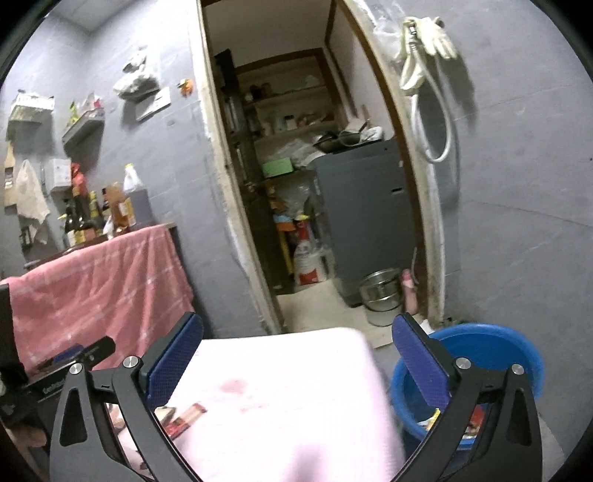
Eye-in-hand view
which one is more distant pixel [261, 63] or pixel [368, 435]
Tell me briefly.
The farther one is pixel [261, 63].
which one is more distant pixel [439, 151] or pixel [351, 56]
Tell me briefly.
The farther one is pixel [351, 56].
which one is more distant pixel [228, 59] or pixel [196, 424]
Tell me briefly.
The farther one is pixel [228, 59].
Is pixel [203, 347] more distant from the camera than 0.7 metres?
nope
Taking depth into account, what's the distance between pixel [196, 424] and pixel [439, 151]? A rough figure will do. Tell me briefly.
Roughly 0.98 metres.
